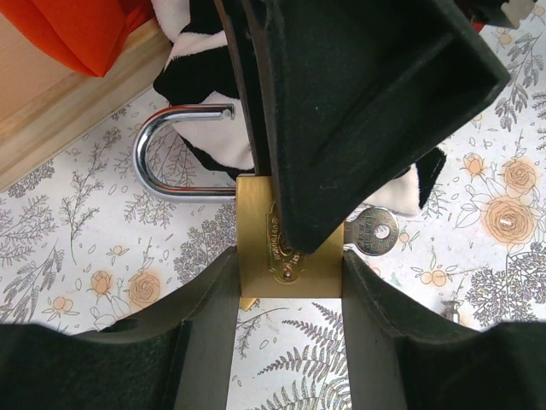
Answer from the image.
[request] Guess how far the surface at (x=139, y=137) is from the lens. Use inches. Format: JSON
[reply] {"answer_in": 5.8}
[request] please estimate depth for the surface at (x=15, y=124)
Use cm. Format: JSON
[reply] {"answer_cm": 31.1}
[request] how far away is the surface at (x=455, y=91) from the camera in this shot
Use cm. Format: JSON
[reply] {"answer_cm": 9.6}
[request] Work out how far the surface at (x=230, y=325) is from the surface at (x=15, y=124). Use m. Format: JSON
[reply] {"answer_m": 0.293}
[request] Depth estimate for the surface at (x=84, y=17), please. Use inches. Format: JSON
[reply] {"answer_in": 9.6}
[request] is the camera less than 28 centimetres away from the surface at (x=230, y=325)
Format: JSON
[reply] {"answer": true}
